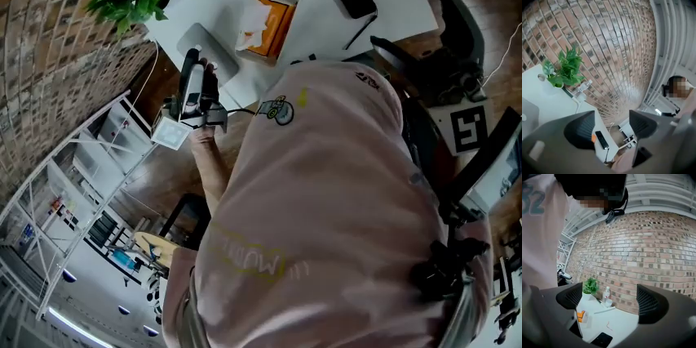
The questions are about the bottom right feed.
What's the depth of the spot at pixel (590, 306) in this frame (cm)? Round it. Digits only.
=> 40
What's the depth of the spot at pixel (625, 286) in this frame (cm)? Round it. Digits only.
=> 49
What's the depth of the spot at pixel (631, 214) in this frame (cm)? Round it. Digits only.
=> 71
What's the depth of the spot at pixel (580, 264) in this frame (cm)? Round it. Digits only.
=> 99
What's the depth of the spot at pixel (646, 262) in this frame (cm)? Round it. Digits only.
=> 45
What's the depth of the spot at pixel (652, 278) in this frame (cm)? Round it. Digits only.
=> 39
